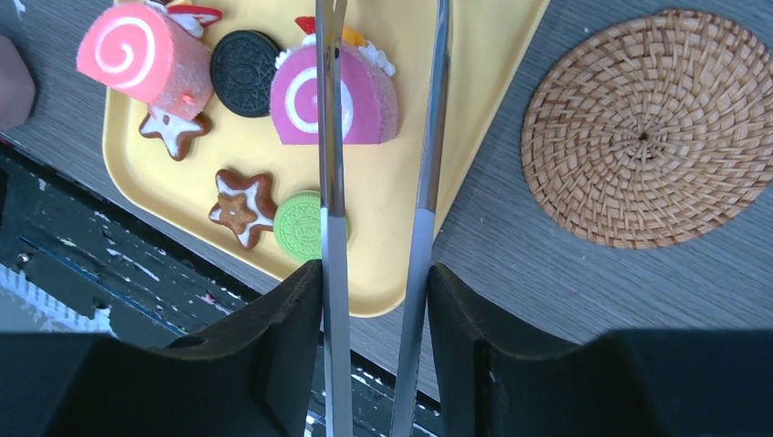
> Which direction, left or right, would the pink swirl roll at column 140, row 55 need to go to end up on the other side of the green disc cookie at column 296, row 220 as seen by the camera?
right
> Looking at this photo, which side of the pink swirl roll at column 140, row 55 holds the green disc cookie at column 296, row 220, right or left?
right
